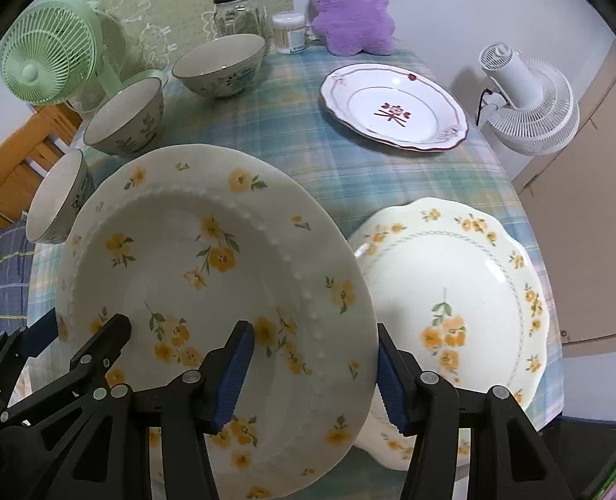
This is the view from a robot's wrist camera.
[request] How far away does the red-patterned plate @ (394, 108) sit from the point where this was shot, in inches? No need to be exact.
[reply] I'd say 11 inches.
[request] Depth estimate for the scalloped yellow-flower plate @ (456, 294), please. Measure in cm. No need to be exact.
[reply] That's 19 centimetres.
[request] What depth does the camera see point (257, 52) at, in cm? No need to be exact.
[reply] About 23 centimetres.
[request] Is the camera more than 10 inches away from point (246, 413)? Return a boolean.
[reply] false
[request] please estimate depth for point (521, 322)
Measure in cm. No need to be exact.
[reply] Depth: 16 centimetres.
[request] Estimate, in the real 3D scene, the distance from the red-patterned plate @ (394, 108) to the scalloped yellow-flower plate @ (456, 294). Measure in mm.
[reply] I'd say 233 millimetres.
